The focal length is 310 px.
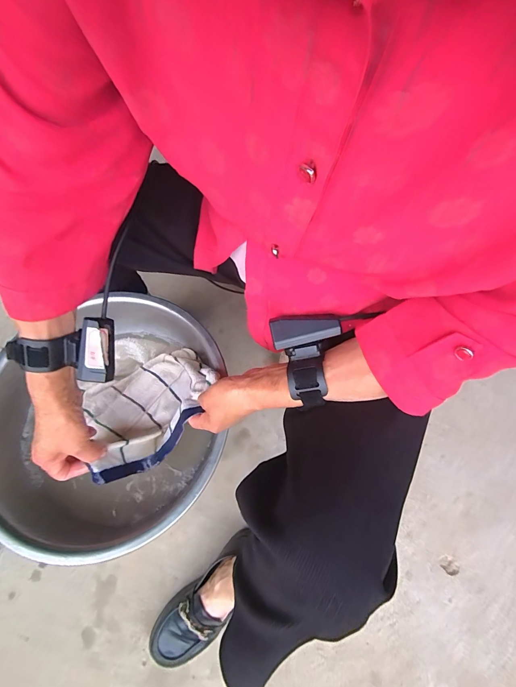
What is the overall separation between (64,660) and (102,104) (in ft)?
2.661

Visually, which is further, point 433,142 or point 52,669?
point 52,669

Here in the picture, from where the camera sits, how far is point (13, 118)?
0.674 feet

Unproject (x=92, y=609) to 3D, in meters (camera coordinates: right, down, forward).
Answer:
(-0.297, 0.478, 0.566)

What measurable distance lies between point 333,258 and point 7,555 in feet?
2.636

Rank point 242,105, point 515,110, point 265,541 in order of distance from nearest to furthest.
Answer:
point 515,110
point 242,105
point 265,541

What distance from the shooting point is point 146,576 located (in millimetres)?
585

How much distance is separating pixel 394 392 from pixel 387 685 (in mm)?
589

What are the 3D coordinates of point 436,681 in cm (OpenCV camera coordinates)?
(29.4, 55.8, 51.9)

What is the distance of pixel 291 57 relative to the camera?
138mm

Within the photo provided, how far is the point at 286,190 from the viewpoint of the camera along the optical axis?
0.638 ft

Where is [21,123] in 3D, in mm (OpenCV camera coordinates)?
(-156, -145, 207)

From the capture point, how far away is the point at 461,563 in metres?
0.572

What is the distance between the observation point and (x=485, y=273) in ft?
0.582

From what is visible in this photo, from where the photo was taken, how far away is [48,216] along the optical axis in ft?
0.859

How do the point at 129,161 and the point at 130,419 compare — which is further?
the point at 130,419

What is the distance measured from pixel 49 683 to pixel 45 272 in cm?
69.7

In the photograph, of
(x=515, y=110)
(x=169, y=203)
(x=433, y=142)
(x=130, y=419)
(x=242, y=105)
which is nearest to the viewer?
(x=515, y=110)

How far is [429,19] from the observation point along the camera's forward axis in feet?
0.351

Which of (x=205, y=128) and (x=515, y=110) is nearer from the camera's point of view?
(x=515, y=110)

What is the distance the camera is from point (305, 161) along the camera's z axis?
6.85 inches

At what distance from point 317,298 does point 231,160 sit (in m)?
0.155

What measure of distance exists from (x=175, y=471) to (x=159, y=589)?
11.12 inches
